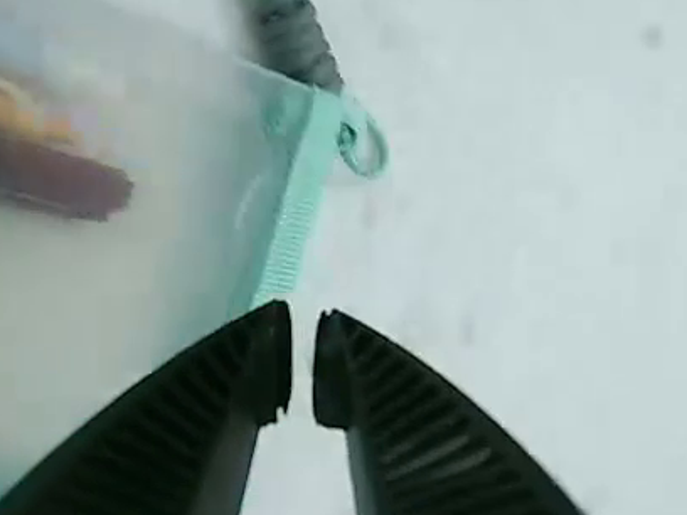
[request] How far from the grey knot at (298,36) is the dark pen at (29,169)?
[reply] 91 millimeters.
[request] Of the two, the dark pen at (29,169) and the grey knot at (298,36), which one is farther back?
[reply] The grey knot.
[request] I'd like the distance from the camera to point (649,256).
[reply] 310 millimeters.
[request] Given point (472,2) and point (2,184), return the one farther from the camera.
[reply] Point (472,2).
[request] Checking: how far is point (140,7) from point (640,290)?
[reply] 215 millimeters.
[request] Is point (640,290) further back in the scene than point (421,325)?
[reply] Yes.
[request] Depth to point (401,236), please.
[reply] 252 millimeters.
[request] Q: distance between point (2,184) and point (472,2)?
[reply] 177 millimeters.
